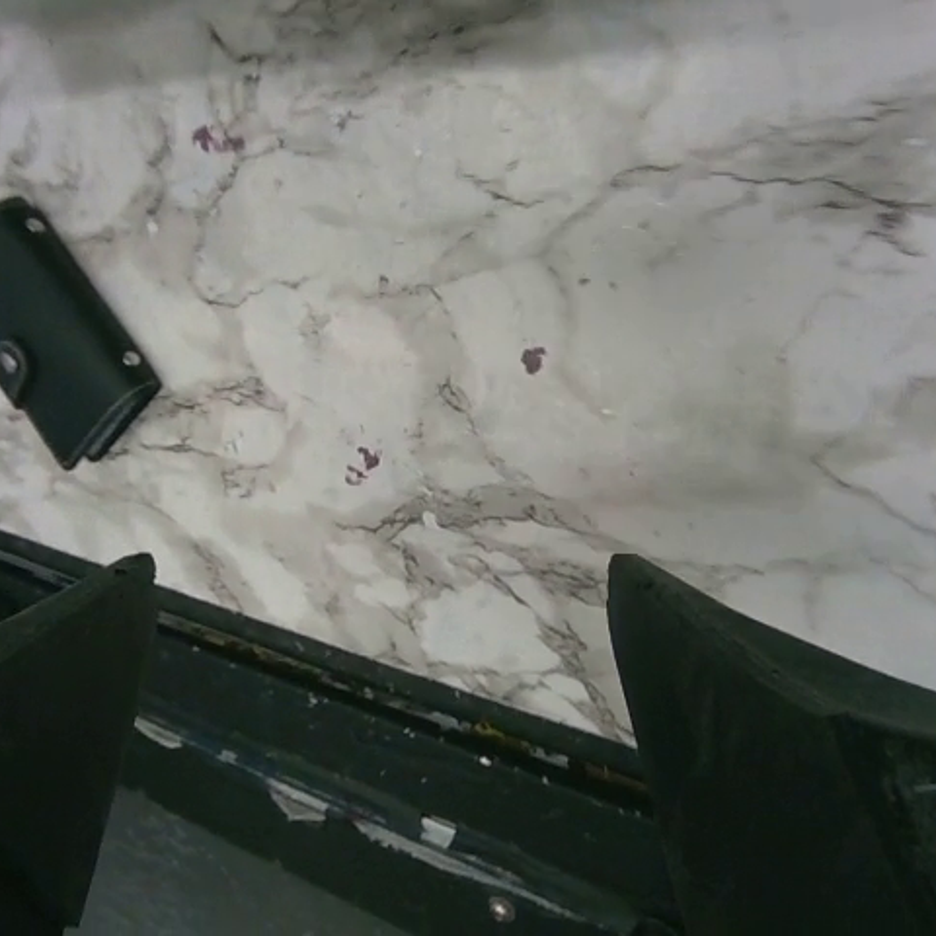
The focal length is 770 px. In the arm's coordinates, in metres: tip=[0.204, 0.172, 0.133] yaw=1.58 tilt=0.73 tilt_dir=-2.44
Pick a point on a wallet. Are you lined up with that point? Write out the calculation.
Wallet: pixel (67, 365)
Going straight down, the gripper lands at: (580, 422)
Gap right in the image ≈ -0.225 m
Gap up in the image ≈ 0.006 m
Image right, in the arm's axes = (cos(yaw), sin(yaw)) = (cos(1.58), sin(1.58)) = (-0.009, 1.000)
Image up, in the arm's axes = (-sin(yaw), cos(yaw)) = (-1.000, -0.009)
Move = gap right * image right + gap up * image up = -0.225 * (-0.009, 1.000) + 0.006 * (-1.000, -0.009) = (-0.004, -0.225) m
Goal = tip + move = (0.204, 0.172) + (-0.004, -0.225) = (0.200, -0.053) m
Distance to move = sqrt((-0.004)^2 + (-0.225)^2) = 0.225 m
Lined up (within 0.02 m)? 0.225 >= 0.02, so no
